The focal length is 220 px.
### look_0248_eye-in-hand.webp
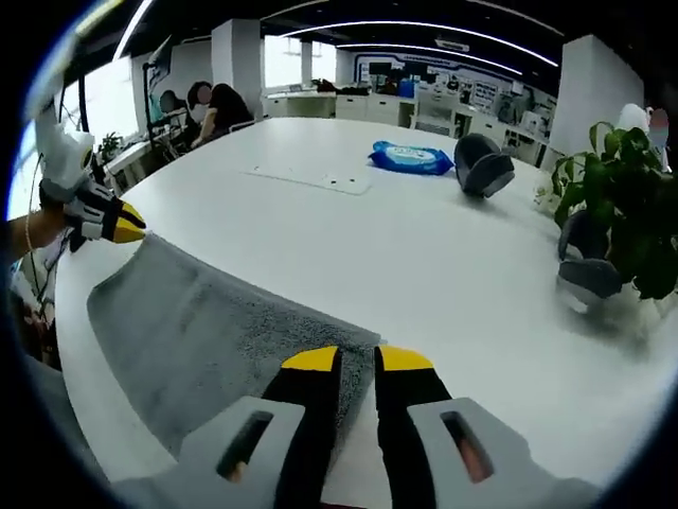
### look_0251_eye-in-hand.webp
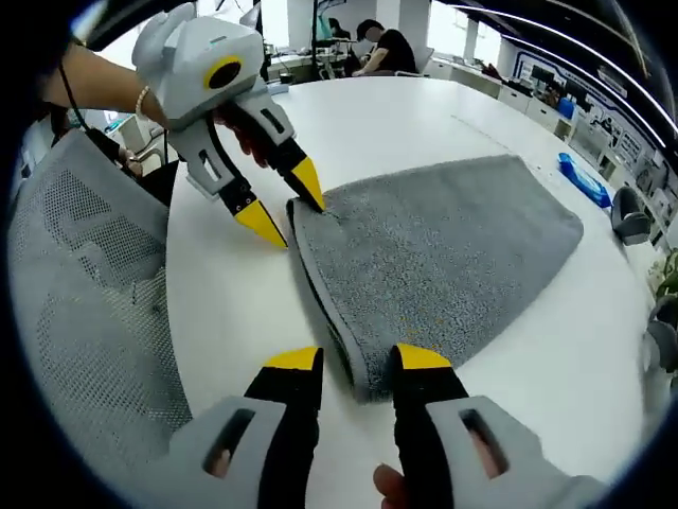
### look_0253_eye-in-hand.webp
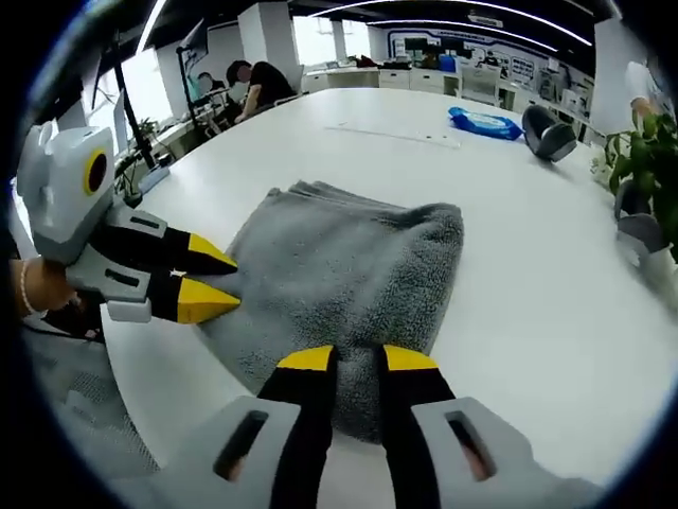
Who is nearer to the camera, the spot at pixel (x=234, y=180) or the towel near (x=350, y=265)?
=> towel near (x=350, y=265)
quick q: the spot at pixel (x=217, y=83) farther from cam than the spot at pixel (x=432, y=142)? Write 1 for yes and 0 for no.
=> 1
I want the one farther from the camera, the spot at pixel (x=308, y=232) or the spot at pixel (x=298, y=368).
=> spot at pixel (x=308, y=232)
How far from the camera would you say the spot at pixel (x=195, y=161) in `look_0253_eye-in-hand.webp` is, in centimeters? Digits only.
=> 45.9
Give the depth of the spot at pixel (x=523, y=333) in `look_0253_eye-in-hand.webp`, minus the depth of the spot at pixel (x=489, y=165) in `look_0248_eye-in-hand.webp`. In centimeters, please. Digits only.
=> -17.2
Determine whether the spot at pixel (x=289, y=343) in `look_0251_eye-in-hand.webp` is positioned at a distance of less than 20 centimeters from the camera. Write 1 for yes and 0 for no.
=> 1
